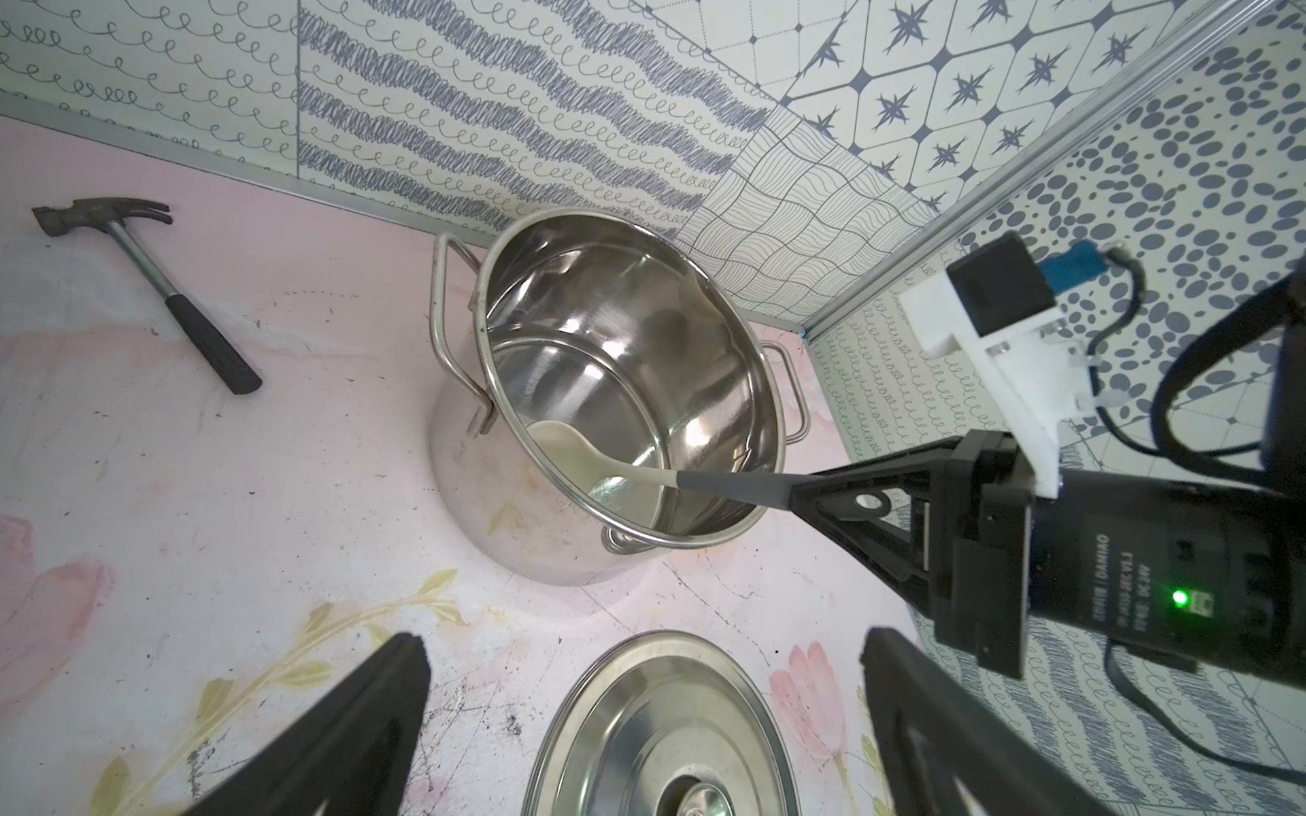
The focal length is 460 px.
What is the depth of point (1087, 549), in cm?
15.9
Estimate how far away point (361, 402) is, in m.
0.37
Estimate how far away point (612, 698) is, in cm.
37.4
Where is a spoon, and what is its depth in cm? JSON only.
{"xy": [573, 449], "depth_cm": 46.1}
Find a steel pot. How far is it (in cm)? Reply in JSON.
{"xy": [609, 344], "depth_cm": 51.2}
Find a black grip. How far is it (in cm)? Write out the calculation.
Location: (233, 369)
Edge pixels: (169, 297), (252, 391)
Span in pixels = √((252 − 169)² + (391 − 297)²) = 125 px
True span ≈ 8.4 cm
Depth = focal length × true span ÷ span in pixels = 460 × 8.4 ÷ 125 = 30.9 cm
